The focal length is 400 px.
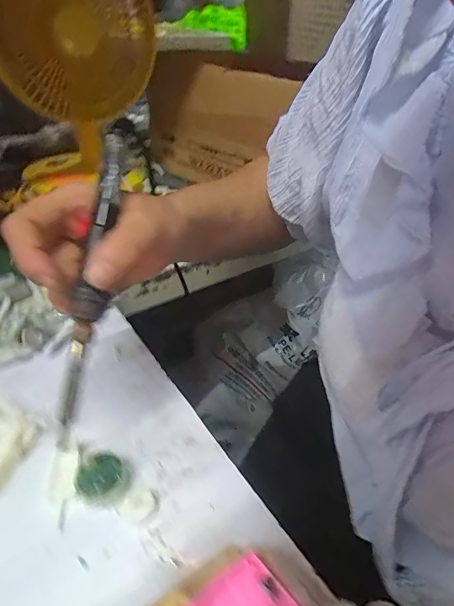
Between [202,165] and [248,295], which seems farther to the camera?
[248,295]

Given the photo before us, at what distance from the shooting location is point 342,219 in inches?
10.23

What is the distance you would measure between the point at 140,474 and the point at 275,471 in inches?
7.67

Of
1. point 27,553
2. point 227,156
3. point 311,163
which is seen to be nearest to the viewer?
point 27,553

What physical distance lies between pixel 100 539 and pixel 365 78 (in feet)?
1.051

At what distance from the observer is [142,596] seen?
0.231 m

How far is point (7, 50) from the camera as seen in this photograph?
470 mm

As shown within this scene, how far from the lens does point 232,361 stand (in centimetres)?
84.7

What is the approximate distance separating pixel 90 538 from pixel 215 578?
3.63 inches

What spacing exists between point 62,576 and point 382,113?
0.309 meters

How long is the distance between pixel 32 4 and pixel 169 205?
36.9 cm

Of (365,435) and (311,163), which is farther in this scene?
(311,163)

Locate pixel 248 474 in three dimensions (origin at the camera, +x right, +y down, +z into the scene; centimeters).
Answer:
(2.4, 18.9, 44.2)

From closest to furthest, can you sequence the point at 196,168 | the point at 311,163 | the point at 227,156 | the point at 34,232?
the point at 34,232 → the point at 311,163 → the point at 227,156 → the point at 196,168

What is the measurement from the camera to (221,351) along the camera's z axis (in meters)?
0.860

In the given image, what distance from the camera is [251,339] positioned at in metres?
0.864

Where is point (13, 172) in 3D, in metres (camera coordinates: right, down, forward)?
(-0.352, -0.215, 0.660)

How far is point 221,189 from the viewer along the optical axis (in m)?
0.359

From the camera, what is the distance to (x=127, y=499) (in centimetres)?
27.0

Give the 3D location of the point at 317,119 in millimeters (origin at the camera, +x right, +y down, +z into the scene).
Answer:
(69, -139, 303)

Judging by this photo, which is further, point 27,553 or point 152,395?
point 152,395

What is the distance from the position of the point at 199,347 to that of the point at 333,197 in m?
0.650

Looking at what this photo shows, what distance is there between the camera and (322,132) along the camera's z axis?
0.299 m
